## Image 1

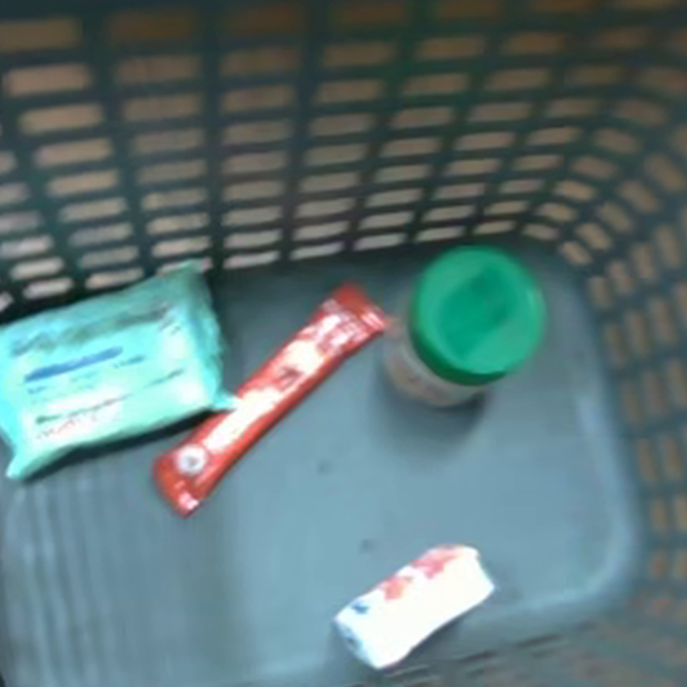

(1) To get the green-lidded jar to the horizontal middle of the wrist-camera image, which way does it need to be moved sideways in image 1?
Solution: Left
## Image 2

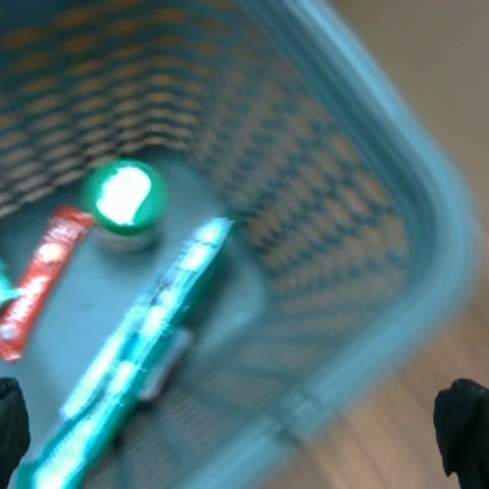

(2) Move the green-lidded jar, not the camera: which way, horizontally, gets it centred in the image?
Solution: Right
